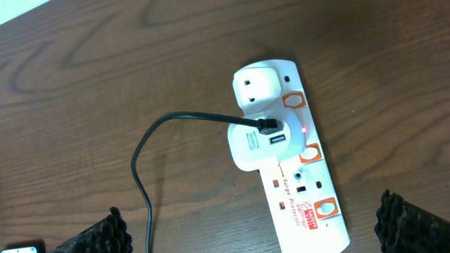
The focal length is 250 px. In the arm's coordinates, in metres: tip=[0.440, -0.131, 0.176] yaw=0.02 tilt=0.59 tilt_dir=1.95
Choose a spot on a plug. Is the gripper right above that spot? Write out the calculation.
Plug: at (257, 147)
Going straight down, the gripper lands at: (282, 189)
Offset right in the image ~ -0.019 m
Offset up in the image ~ 0.040 m
Image right, in the arm's axes = (cos(yaw), sin(yaw)) = (cos(0.02), sin(0.02)) = (1.000, 0.020)
Image up, in the arm's axes = (-sin(yaw), cos(yaw)) = (-0.020, 1.000)
Move = offset right * image right + offset up * image up = -0.019 * (1.000, 0.020) + 0.040 * (-0.020, 1.000) = (-0.020, 0.040) m
Target = tip + move = (0.440, -0.131) + (-0.020, 0.040) = (0.420, -0.091) m
Distance to move = sqrt((-0.020)**2 + 0.040**2) = 0.045 m
Lined up (within 0.02 m)? 0.045 >= 0.02, so no
